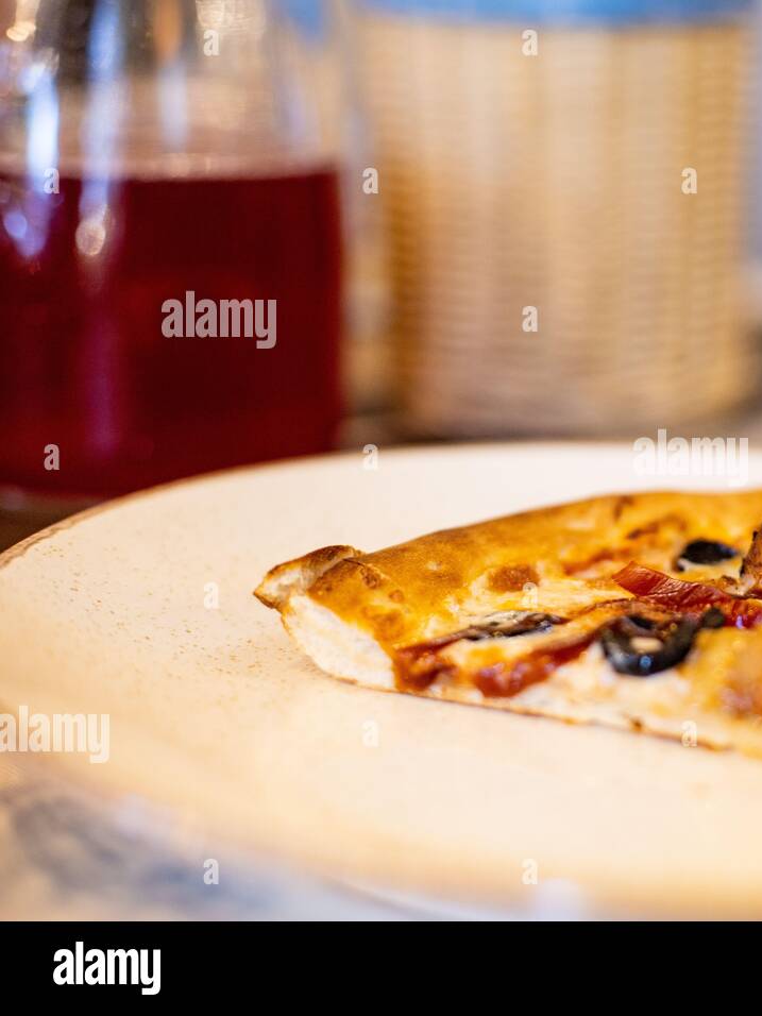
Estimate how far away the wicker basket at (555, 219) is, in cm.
71.0
